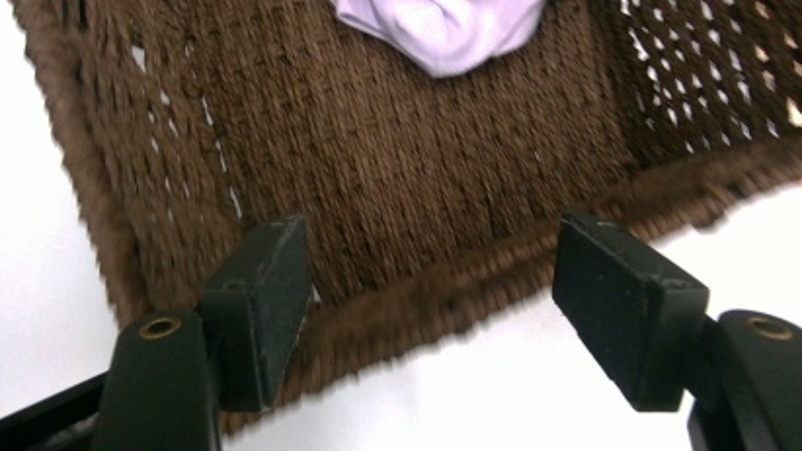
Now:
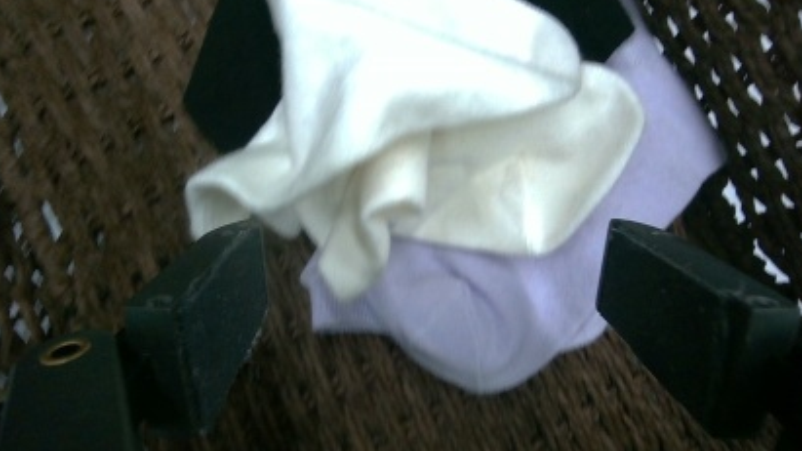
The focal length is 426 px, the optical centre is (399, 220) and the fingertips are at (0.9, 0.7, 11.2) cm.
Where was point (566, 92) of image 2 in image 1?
out of view
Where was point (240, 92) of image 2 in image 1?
out of view
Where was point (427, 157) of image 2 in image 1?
out of view
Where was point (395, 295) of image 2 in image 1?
out of view
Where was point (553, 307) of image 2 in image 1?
[493, 26]
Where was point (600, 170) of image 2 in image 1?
out of view
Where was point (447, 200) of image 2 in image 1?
out of view
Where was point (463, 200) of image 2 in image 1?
out of view
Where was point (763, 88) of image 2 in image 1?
out of view
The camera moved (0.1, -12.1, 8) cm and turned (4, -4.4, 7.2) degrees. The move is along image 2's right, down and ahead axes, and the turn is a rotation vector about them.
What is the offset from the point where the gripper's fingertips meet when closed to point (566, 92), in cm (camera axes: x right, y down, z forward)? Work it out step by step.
Match in image 1: out of view, so can't triangulate
Depth ≈ 13.6 cm
Right of the camera = (x - centre x) · depth / focal length = (566 - 399) · 13.6 / 426 = 5.3 cm
Down from the camera = (y - centre y) · depth / focal length = (92 - 220) · 13.6 / 426 = -4.1 cm
From the fingertips = (right, down, depth) - fingertips = (5.3, -4.1, 13.6) - (0.9, 0.7, 11.2) = (4.4, -4.8, 2.4) cm
Between the fingers? no
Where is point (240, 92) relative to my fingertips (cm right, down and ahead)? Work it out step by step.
Match in image 1: out of view, so can't triangulate
Depth ≈ 16.1 cm
Right of the camera = (x - centre x) · depth / focal length = (240 - 399) · 16.1 / 426 = -6.0 cm
Down from the camera = (y - centre y) · depth / focal length = (92 - 220) · 16.1 / 426 = -4.8 cm
From the fingertips = (right, down, depth) - fingertips = (-6.0, -4.8, 16.1) - (0.9, 0.7, 11.2) = (-6.9, -5.5, 4.9) cm
Between the fingers? no
